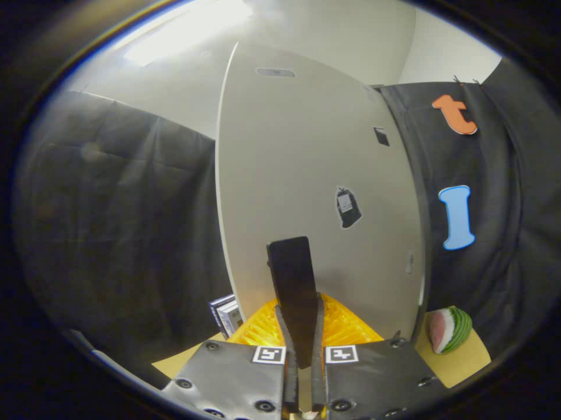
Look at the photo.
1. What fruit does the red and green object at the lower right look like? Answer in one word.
Watermelon
2. depth from camera for pixel [425, 173]
~24.1 inches
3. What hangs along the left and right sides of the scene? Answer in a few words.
Black cloth curtains
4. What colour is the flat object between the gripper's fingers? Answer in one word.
Black
5. How far away from the viewer does pixel [446, 280] sit?
~21.4 inches
6. Taking depth into account, what's the distance between pixel [446, 280] and the small blue-and-white box at [225, 315]?
~36.4 inches
7. Give the 3D distance separating pixel [443, 110] and pixel [462, 161].
~11.8 inches
